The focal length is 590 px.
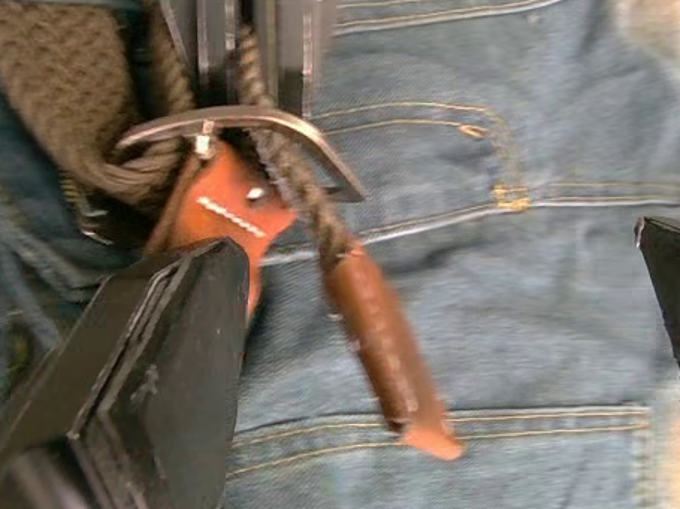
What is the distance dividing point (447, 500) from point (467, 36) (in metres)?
0.174

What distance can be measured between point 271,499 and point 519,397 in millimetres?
102

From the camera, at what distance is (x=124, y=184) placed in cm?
11.6

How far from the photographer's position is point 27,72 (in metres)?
0.124

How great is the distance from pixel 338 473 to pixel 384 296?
0.093 meters

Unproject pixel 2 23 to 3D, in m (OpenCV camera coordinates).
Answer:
(-0.071, -0.049, 0.126)

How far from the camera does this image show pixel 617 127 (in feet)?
0.851

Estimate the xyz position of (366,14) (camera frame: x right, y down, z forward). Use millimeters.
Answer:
(10, -86, 206)

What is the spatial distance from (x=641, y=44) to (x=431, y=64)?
13.9cm

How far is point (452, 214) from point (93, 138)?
0.416ft

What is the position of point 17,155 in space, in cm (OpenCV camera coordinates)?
(-7.0, -2.2, 13.3)

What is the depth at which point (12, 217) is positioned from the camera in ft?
0.432

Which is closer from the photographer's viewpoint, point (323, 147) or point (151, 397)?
point (151, 397)

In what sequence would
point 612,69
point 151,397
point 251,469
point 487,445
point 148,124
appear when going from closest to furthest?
point 151,397, point 148,124, point 251,469, point 487,445, point 612,69

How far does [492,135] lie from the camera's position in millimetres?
226

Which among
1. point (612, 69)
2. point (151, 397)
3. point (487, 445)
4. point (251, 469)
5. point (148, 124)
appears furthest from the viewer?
point (612, 69)

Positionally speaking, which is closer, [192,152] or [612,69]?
[192,152]

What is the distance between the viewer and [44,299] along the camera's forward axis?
13.3 cm

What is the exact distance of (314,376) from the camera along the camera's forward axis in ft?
0.570

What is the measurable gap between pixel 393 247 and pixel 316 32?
8.5 centimetres

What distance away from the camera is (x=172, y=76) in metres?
0.126

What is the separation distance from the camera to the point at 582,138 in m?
0.251

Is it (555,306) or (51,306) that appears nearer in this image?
(51,306)
